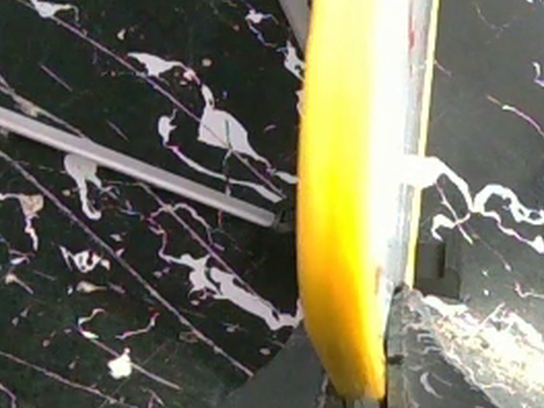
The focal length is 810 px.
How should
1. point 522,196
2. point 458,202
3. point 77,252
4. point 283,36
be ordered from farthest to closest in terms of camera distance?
point 522,196 → point 458,202 → point 283,36 → point 77,252

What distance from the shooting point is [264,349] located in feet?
0.817

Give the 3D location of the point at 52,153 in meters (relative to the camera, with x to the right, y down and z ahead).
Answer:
(-0.059, -0.014, 0.227)

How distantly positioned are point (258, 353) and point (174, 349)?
0.092 ft

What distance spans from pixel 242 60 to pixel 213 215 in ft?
0.181

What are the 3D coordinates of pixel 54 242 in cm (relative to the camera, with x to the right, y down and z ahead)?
(-5.7, 1.0, 22.2)

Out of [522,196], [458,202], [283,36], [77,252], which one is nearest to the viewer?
[77,252]

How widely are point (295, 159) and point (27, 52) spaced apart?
0.090 m

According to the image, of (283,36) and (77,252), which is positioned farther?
(283,36)

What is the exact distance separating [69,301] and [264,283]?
6.2cm

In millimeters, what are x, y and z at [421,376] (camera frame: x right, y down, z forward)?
(20, 23, 107)

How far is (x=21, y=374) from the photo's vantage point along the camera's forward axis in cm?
20.9

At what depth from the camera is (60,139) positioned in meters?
0.229

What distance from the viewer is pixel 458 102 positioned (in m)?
0.328

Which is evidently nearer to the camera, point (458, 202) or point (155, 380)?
point (155, 380)

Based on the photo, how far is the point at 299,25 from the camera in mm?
283

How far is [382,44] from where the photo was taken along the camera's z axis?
0.268ft

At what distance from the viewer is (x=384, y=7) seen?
82 millimetres

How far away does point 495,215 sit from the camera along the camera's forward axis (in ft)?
1.062

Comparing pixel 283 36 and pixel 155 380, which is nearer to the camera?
pixel 155 380

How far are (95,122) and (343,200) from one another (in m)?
0.166

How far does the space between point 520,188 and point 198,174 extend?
155 millimetres

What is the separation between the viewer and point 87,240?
8.94 inches
